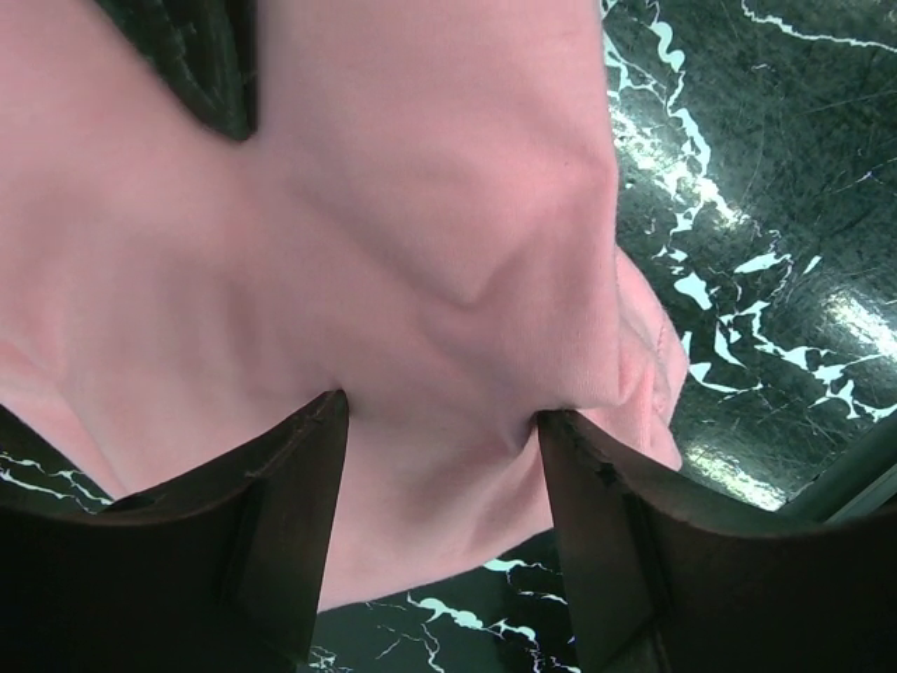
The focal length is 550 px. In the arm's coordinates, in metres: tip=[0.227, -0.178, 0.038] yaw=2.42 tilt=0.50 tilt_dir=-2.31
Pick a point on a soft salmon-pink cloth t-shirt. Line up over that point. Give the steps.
Soft salmon-pink cloth t-shirt: at (402, 248)
Where the gripper would land: (443, 406)
Error right in the picture ≈ -0.011 m
Error up in the picture ≈ 0.044 m
Picture right, in the arm's axes = (cos(yaw), sin(yaw)) = (cos(2.42), sin(2.42)) = (-0.751, 0.661)
Picture up, in the arm's axes = (-sin(yaw), cos(yaw)) = (-0.661, -0.751)
Move = error right * picture right + error up * picture up = -0.011 * (-0.751, 0.661) + 0.044 * (-0.661, -0.751) = (-0.021, -0.040) m
Target = tip + move = (0.227, -0.178) + (-0.021, -0.040) = (0.206, -0.218) m
Distance to move = sqrt((-0.021)^2 + (-0.040)^2) = 0.045 m
Already lined up (within 0.02 m)? 0.045 >= 0.02, so no
